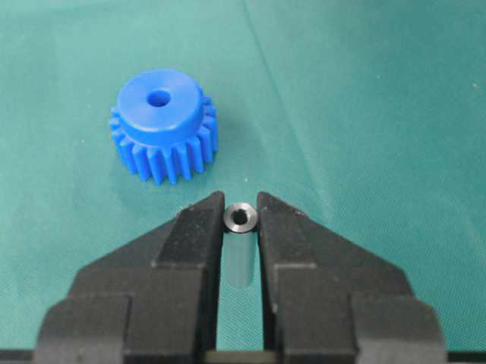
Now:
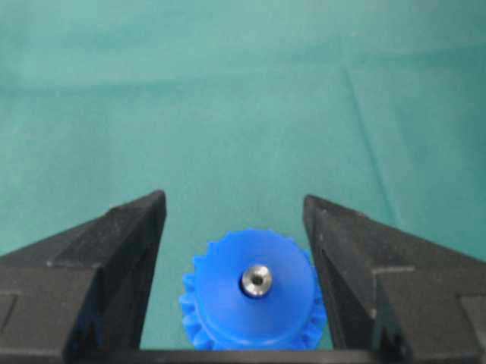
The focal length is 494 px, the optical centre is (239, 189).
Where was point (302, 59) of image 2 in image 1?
out of view
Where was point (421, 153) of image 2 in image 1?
[295, 33]
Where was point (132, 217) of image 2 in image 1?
on the gripper
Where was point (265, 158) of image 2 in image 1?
[177, 45]
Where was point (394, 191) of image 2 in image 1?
[274, 59]
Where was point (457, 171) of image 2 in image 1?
[321, 42]
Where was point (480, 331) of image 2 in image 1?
on the gripper
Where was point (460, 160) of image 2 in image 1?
[324, 35]
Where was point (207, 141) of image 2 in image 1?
[132, 38]
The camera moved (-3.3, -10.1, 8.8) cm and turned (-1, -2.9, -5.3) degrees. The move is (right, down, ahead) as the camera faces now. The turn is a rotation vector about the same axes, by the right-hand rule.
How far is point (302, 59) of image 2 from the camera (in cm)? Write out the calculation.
Match in image 1: out of view, so can't triangulate
Depth by eye ≈ 32.9 cm
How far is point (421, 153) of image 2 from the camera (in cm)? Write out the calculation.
Match in image 1: (295, 33)
Lens distortion: small
Without the rotation = (295, 33) rotated by (1, 2.9, 5.3) degrees = (336, 29)
Parallax in y = 29 - 153 = -124 px
Pixels from centre = 29 - 189 = -160 px
Depth = (focal length · move down - pixels from centre · move ahead) / parallax = (494 · (-10.1) - (-160) · 8.8) / (-124) = (-4989.4 - (-1408)) / (-124) = -3581.4 / (-124) = 28.9 cm
